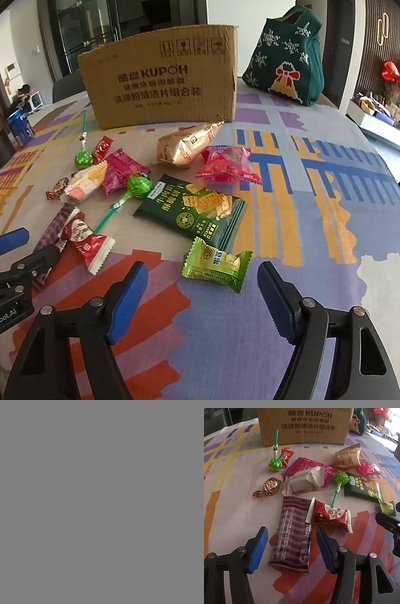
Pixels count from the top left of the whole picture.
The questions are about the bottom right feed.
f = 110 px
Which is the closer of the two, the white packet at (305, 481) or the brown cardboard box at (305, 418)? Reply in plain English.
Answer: It looks like the white packet is nearer.
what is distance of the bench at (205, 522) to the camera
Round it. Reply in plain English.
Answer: The camera is 14 cm from the bench at (205, 522).
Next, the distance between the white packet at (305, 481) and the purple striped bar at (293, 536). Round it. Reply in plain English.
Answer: About 7 cm.
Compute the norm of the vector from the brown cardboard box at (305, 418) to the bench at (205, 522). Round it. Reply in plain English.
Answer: The distance is about 29 cm.
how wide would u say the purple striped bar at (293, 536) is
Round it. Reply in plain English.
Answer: Roughly 4 cm.
